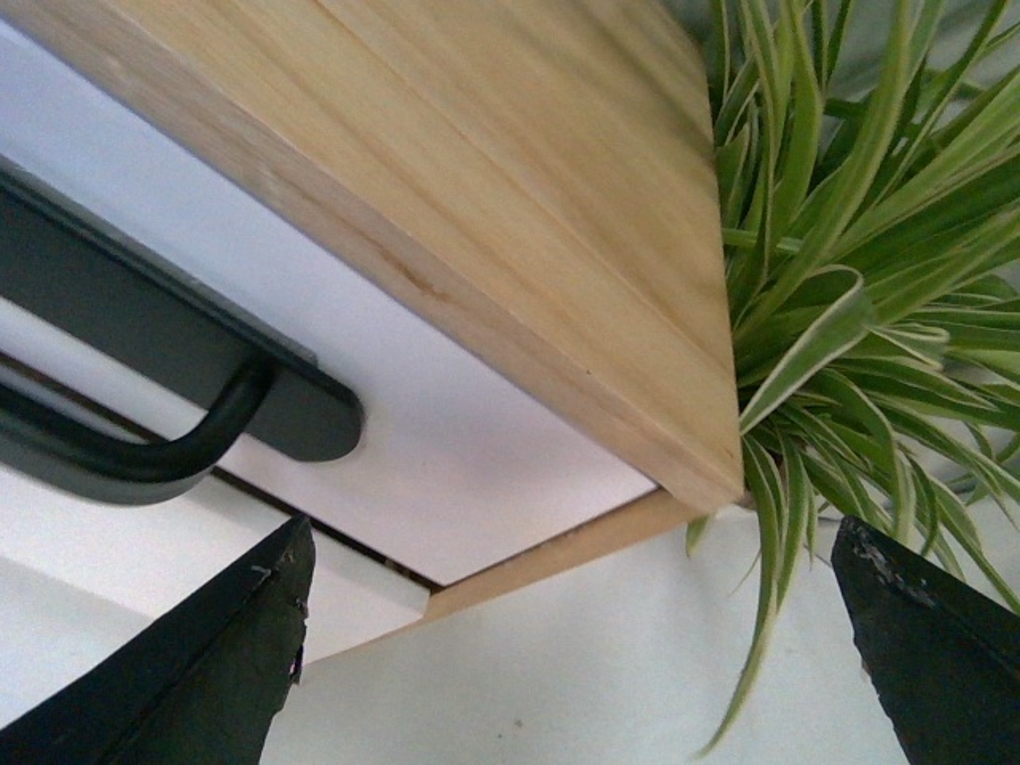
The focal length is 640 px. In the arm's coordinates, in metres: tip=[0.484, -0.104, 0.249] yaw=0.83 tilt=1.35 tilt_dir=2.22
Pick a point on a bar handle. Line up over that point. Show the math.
Bar handle: pixel (152, 341)
Where the gripper would land: (560, 532)
Gap right in the image ≈ -0.064 m
Gap up in the image ≈ 0.030 m
Image right, in the arm's axes = (cos(yaw), sin(yaw)) = (cos(0.83), sin(0.83)) = (0.675, 0.738)
Image up, in the arm's axes = (-sin(yaw), cos(yaw)) = (-0.738, 0.675)
Move = gap right · image right + gap up · image up = -0.064 · (0.675, 0.738) + 0.030 · (-0.738, 0.675) = (-0.065, -0.027) m
New position = tip + move = (0.484, -0.104) + (-0.065, -0.027) = (0.419, -0.131) m
Length of the move = √((-0.065)² + (-0.027)²) = 0.070 m
Lined up before moving (within 0.02 m)? 0.070 ≥ 0.02, so no
